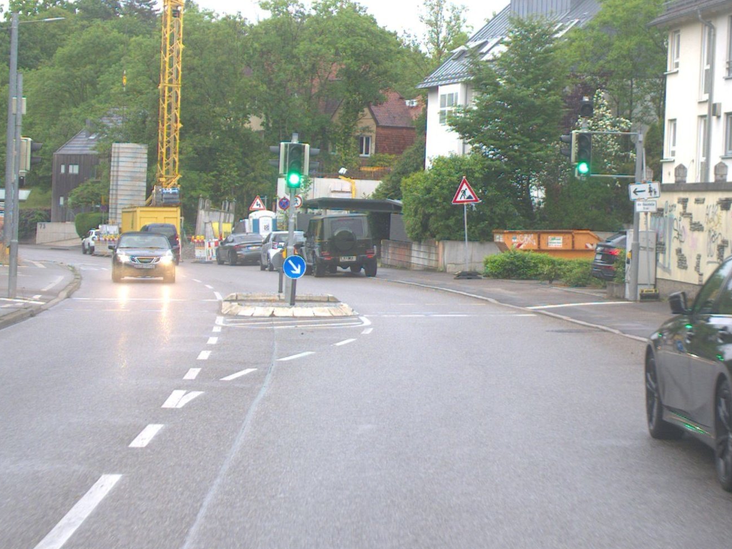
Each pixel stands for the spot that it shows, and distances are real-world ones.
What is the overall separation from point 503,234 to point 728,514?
2132 inches

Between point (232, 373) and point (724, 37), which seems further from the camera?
point (724, 37)

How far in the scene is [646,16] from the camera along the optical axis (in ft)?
231

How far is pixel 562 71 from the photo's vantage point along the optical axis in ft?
213

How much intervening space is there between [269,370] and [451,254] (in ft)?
148

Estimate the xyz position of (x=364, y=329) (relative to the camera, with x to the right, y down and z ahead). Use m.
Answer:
(-0.02, 0.81, 28.45)

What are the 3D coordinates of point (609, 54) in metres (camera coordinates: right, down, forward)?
(9.22, -8.29, 72.74)

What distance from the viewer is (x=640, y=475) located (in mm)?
11962

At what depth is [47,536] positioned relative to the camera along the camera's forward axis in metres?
9.39

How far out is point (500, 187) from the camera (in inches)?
2530

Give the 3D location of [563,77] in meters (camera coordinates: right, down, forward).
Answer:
(6.74, -6.68, 65.32)

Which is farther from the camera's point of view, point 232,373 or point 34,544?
point 232,373

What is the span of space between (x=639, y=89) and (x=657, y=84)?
675 mm

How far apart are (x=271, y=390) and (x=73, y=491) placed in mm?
6952

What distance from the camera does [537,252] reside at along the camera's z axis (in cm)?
5609

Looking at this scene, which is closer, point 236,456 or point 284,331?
point 236,456

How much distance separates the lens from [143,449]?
43.0 ft

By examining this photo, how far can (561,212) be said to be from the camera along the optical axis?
66384 millimetres

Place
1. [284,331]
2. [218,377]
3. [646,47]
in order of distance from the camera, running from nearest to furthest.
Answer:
1. [218,377]
2. [284,331]
3. [646,47]

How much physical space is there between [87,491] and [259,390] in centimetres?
687

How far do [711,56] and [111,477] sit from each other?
49053mm

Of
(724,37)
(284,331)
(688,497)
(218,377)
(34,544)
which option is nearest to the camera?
(34,544)

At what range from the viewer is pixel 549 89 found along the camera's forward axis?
210 ft
